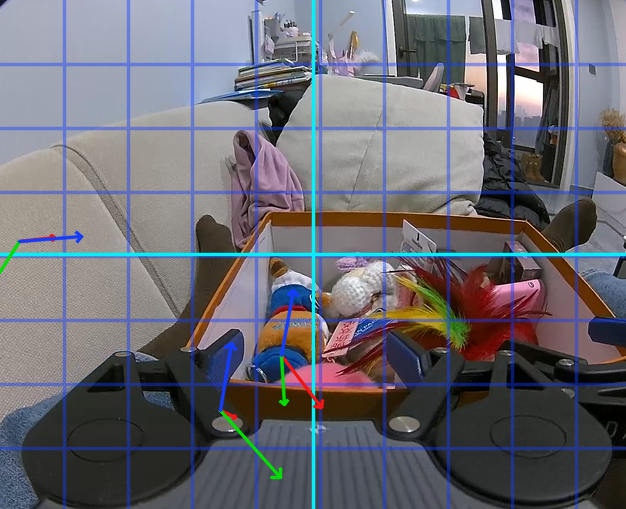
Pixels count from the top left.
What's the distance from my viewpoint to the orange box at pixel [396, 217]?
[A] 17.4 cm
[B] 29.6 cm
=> B
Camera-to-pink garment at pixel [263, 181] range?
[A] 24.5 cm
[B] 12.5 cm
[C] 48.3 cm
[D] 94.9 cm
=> C
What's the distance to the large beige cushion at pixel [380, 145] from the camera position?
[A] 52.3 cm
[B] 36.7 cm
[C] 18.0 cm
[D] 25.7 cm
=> A
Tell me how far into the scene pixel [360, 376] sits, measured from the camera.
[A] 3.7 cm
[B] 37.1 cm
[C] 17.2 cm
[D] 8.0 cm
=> C
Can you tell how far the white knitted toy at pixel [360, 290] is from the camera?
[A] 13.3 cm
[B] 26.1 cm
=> B
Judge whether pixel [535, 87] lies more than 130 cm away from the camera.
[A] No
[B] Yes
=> B
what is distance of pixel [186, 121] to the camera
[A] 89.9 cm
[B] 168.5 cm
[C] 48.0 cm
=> C
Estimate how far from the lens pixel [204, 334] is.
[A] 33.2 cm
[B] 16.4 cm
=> B
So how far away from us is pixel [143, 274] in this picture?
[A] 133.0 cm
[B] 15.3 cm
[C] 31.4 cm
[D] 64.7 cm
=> C
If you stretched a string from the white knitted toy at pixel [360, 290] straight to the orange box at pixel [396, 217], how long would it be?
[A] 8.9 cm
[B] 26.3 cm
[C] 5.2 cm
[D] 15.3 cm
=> A
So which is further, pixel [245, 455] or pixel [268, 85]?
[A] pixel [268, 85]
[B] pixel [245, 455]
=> A
